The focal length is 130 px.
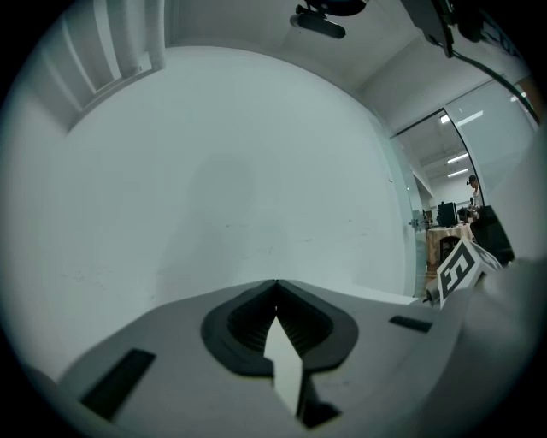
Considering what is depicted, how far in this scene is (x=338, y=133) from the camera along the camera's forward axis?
588 mm

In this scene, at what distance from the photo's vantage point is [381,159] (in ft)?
2.48

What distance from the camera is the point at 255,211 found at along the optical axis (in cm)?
38.4

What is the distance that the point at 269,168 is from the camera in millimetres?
412

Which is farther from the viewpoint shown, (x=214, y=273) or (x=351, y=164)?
(x=351, y=164)

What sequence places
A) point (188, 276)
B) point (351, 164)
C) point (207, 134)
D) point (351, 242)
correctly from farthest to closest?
point (351, 164)
point (351, 242)
point (207, 134)
point (188, 276)

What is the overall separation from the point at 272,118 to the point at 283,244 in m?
0.49

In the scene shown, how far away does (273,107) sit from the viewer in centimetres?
45.3

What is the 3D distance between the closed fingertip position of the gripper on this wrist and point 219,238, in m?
0.27

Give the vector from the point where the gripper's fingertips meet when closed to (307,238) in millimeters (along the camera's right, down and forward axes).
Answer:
(107, 16, 330)

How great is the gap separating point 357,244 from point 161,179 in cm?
76.6

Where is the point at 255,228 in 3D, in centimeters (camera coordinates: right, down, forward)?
(-5.5, 3.1, 38.2)

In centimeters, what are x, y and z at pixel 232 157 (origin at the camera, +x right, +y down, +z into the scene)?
(-13.1, -18.8, 36.8)

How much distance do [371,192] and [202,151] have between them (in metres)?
0.81

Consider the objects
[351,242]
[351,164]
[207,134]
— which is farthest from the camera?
[351,164]

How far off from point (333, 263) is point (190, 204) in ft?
1.74

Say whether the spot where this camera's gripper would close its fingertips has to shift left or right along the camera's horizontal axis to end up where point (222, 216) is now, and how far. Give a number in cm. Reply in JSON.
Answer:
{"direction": "left", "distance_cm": 15.1}

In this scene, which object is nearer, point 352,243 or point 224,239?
point 224,239

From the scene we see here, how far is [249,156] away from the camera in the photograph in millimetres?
390

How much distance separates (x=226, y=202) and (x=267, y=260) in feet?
0.69

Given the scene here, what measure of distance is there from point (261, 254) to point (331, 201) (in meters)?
0.34

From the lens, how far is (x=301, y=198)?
44.3 centimetres

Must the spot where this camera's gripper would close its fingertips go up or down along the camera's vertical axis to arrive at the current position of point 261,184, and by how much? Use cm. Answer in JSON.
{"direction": "up", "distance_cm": 16.0}

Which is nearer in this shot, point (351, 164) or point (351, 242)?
point (351, 242)

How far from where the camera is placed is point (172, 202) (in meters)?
0.29

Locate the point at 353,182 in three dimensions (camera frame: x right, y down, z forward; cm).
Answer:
(38.7, -17.5, 56.3)

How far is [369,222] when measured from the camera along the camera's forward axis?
22.56 inches
